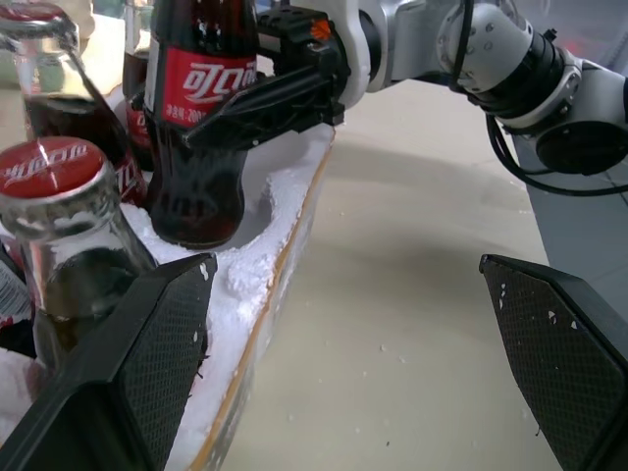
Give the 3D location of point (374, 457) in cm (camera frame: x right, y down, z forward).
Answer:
(3.5, 12.7, 22.0)

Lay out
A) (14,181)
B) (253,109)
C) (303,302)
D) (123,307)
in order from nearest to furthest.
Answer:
(123,307), (14,181), (253,109), (303,302)

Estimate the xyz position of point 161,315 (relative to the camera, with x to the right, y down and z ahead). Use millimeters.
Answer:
(-27, 14, 68)

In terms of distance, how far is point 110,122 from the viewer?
20.5 centimetres

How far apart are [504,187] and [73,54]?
1.377ft

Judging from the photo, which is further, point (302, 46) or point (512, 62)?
point (512, 62)

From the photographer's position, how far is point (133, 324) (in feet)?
0.210

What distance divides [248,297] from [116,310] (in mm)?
93

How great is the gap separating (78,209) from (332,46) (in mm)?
150

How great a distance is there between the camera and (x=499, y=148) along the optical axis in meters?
0.363

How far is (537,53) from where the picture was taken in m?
0.255

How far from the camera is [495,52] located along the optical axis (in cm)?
24.9

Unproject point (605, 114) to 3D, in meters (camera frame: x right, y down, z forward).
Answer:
(0.206, -0.087, 0.267)

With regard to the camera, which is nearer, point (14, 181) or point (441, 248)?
point (14, 181)

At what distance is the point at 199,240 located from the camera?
0.658ft

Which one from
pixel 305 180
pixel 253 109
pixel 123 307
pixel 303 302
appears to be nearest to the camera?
pixel 123 307

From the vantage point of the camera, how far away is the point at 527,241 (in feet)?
1.215

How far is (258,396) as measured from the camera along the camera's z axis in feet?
0.776

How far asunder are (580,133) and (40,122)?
343 mm

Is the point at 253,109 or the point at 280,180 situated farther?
the point at 280,180

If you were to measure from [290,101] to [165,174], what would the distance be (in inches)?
2.81

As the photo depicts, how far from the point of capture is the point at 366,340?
0.274 m

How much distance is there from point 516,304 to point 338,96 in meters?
0.164
